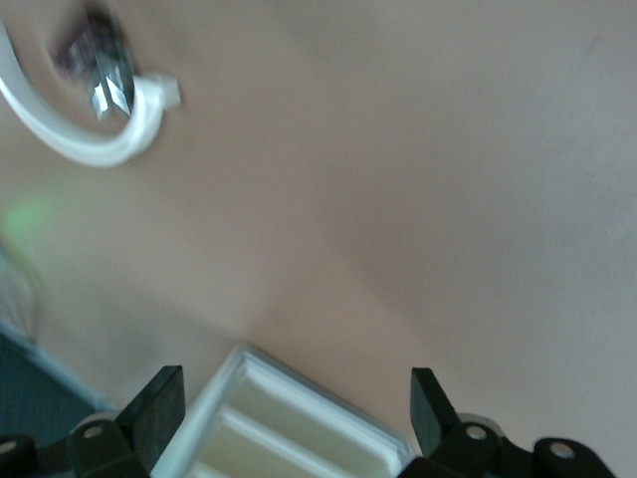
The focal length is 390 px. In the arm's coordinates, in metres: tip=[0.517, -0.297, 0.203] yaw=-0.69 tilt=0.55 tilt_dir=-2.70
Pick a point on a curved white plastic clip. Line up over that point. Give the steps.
Curved white plastic clip: at (95, 139)
Going straight down, the gripper lands at: (368, 186)
Error right in the image ≈ -0.276 m
Error up in the image ≈ 0.023 m
Image right, in the arm's axes = (cos(yaw), sin(yaw)) = (cos(-0.69), sin(-0.69)) = (0.771, -0.637)
Image up, in the arm's axes = (-sin(yaw), cos(yaw)) = (0.637, 0.771)
Move = error right · image right + error up · image up = -0.276 · (0.771, -0.637) + 0.023 · (0.637, 0.771) = (-0.198, 0.194) m
New position = tip + move = (0.517, -0.297) + (-0.198, 0.194) = (0.319, -0.103) m
Length of the move = √((-0.198)² + 0.194²) = 0.277 m
Lined up before the move (within 0.02 m)? 0.277 ≥ 0.02, so no
